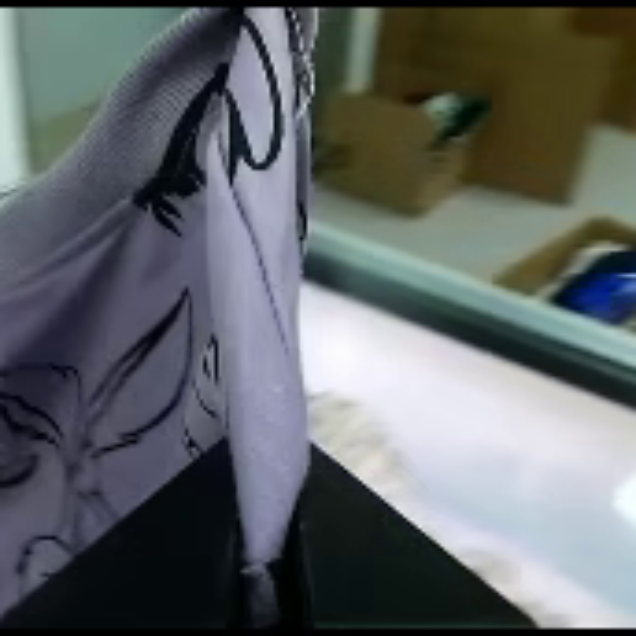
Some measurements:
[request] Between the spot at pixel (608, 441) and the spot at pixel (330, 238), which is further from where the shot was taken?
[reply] The spot at pixel (330, 238)
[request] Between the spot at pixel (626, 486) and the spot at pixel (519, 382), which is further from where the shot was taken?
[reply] The spot at pixel (519, 382)
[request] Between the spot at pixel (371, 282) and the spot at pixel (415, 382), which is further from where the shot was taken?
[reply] The spot at pixel (371, 282)
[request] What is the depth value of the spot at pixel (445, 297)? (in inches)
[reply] 33.3 inches
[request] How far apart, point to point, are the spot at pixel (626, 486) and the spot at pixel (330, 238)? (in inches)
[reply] 16.4 inches
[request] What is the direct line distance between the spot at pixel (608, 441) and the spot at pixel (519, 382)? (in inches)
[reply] 3.7 inches
